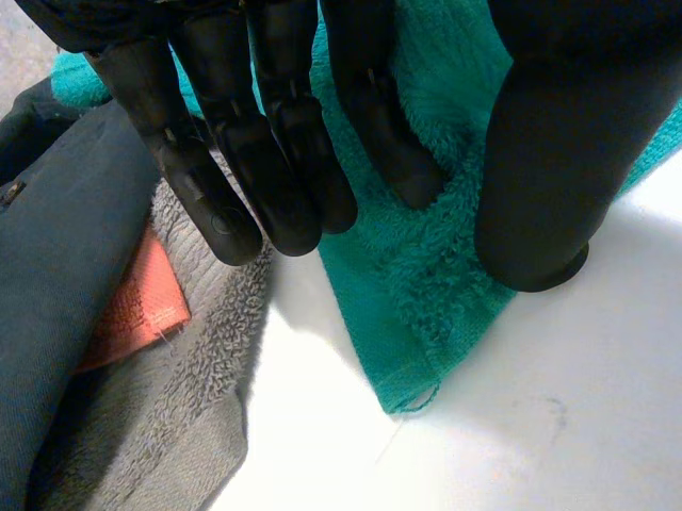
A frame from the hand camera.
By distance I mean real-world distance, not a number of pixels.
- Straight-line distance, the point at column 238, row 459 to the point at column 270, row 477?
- About 0.5 in.
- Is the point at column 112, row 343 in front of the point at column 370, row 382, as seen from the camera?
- Nope.
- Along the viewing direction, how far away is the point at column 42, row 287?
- About 5.8 in.
